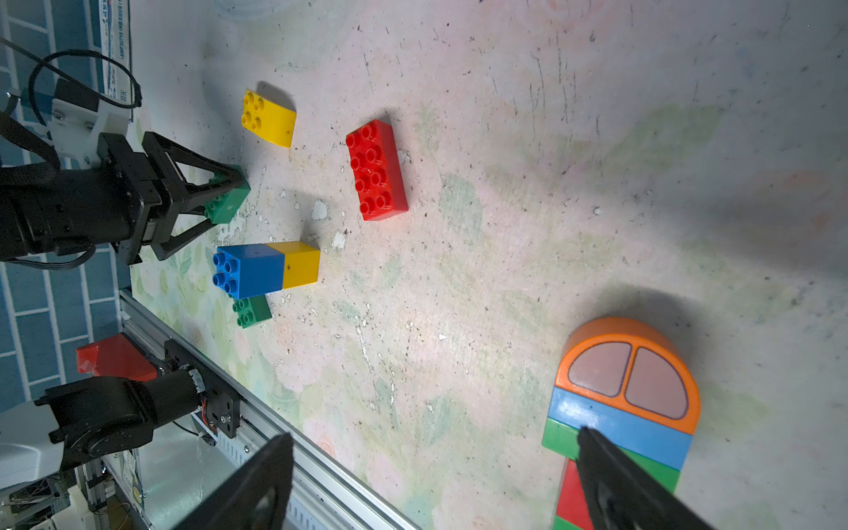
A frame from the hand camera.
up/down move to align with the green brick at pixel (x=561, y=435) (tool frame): 0.066 meters down.
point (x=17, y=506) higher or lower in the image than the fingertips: Lower.
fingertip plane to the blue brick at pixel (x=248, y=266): 0.155 meters.
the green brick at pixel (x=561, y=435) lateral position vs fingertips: 0.076 meters to the right.
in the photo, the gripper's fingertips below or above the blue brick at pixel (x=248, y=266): Below.
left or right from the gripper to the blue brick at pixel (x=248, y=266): Left.
